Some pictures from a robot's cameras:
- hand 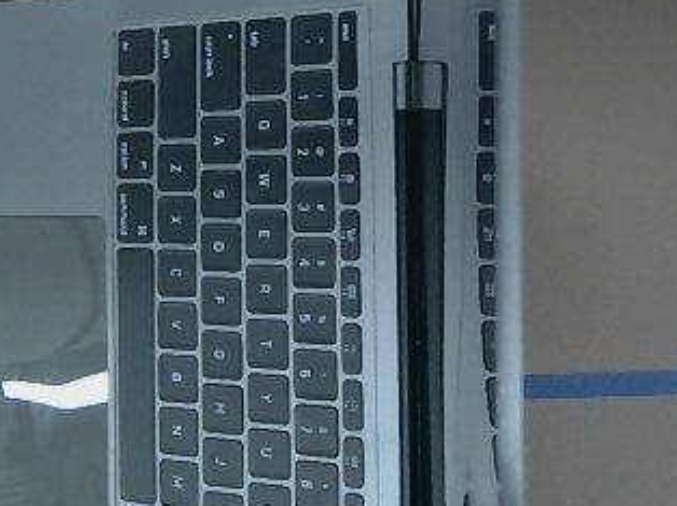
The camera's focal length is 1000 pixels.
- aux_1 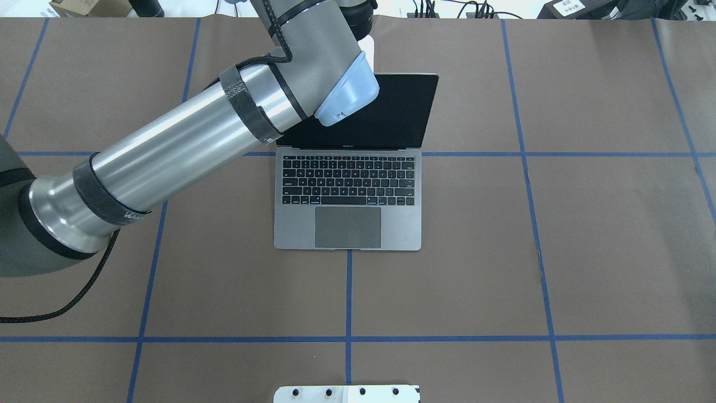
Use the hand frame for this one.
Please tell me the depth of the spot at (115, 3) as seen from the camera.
The depth of the spot at (115, 3) is 40.0 cm.

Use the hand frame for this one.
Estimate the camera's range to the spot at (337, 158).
The camera depth at the spot at (337, 158) is 38.9 cm.

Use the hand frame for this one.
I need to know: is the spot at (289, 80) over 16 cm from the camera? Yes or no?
Yes

